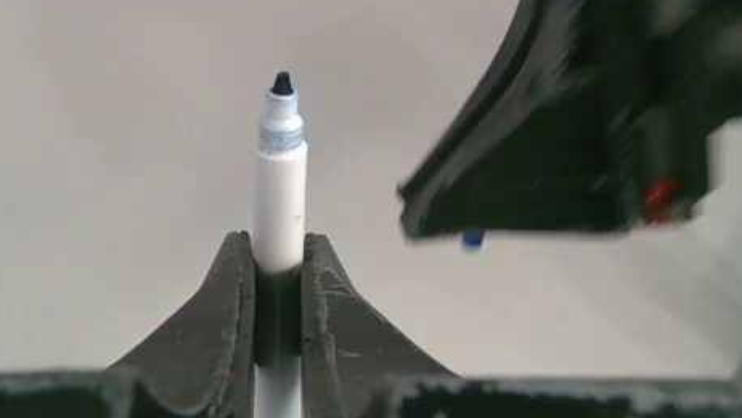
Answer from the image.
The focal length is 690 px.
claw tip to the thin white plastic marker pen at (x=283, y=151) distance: 1.6 inches
